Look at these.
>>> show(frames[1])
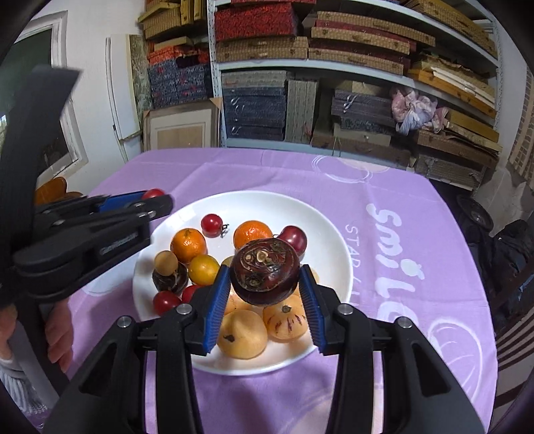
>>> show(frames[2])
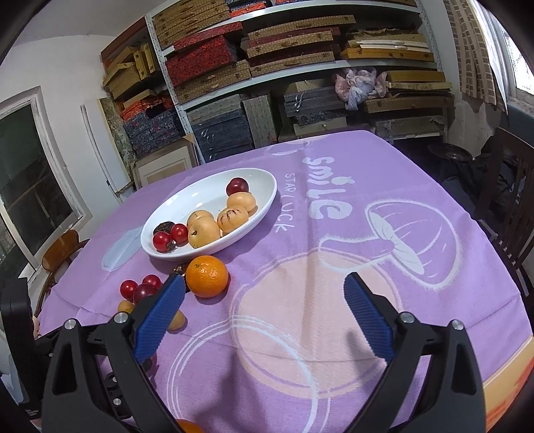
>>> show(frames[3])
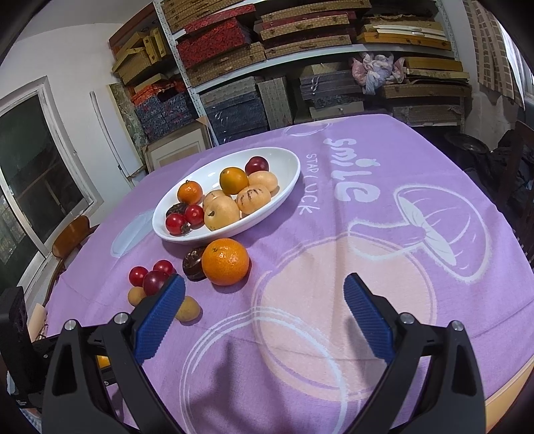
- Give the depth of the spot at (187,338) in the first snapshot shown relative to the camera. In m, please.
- 0.062 m
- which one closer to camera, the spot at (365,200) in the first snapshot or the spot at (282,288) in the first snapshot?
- The spot at (282,288) in the first snapshot
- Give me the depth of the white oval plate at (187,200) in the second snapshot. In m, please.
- 0.421 m
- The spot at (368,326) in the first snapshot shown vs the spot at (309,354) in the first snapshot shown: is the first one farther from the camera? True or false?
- False
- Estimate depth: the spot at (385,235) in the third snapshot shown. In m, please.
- 0.185 m
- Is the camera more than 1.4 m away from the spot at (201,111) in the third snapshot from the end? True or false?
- False
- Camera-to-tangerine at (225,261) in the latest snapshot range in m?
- 0.182 m
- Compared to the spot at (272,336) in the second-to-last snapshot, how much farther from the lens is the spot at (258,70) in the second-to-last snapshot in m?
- 0.851 m
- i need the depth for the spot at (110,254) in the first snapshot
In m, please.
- 0.072 m
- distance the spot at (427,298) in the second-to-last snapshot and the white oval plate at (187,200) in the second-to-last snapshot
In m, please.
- 0.444 m
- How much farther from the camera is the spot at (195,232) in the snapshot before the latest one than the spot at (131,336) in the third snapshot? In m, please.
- 0.197 m
